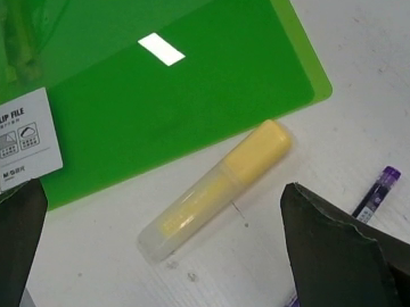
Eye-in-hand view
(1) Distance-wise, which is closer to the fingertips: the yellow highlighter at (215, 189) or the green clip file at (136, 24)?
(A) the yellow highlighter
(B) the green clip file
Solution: A
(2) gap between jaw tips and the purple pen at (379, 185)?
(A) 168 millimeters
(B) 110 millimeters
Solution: A
